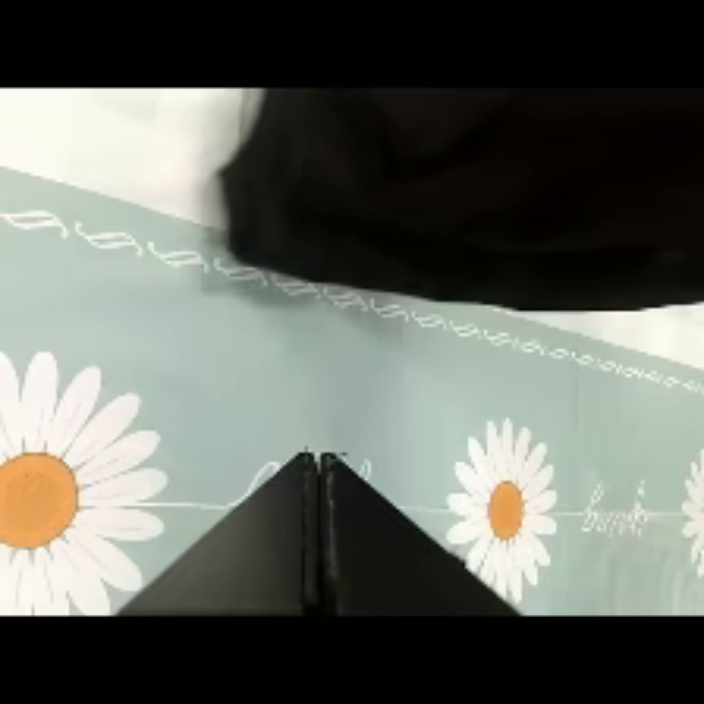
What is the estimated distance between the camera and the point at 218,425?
36.2 cm

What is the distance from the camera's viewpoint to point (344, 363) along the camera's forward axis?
1.366 ft

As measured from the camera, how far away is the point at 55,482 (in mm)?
309

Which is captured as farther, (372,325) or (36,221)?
(372,325)

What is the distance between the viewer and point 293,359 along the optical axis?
1.293 ft

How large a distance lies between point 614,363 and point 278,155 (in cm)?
35.7

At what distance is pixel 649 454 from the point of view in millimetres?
626

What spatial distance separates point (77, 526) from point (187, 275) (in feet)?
0.405

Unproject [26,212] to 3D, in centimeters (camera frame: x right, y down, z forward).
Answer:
(-12.3, -6.2, 30.9)

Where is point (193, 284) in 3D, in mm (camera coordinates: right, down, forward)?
(-64, -38, 358)

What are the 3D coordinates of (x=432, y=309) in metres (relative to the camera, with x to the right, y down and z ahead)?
(0.064, -0.034, 0.466)

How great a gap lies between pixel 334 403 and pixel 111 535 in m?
0.140

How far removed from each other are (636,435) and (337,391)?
320mm

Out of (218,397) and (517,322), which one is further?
(517,322)

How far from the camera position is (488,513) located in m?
0.489

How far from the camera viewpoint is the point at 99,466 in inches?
12.67

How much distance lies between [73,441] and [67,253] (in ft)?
0.261

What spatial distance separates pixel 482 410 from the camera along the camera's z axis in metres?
0.491

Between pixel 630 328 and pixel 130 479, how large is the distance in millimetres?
445

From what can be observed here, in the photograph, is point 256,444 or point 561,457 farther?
point 561,457

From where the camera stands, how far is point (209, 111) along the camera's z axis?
367 mm
